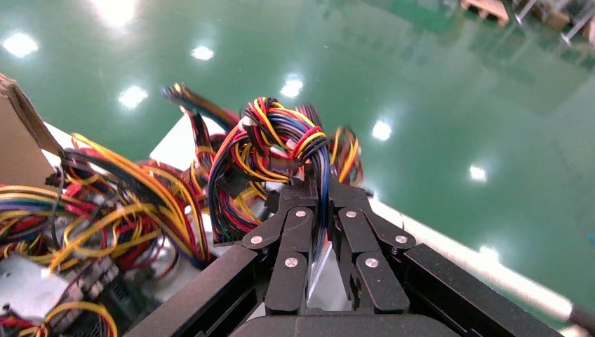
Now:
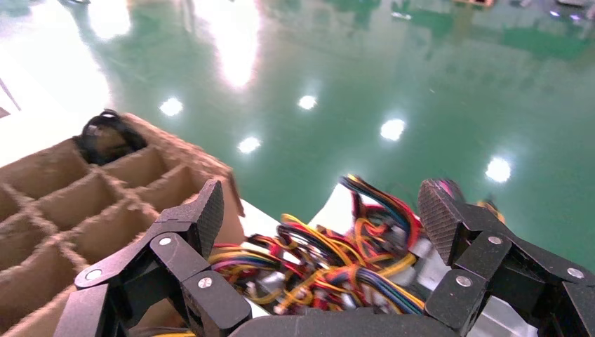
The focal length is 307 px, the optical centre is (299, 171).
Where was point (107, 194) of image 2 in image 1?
out of view
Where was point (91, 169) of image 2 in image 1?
out of view
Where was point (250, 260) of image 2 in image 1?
[20, 203]
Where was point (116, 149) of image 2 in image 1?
out of view
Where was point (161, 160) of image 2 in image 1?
out of view
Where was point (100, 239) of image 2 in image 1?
out of view
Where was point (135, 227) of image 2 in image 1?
out of view
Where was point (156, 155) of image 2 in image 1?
out of view
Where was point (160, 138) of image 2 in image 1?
out of view
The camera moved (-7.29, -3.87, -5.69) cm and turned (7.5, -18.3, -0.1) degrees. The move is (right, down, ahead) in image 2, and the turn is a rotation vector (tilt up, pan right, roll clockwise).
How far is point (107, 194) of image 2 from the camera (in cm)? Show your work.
In image 1: out of view, so can't triangulate
Depth ≈ 46.4 cm
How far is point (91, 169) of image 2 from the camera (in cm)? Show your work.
In image 1: out of view, so can't triangulate
Depth ≈ 44.6 cm
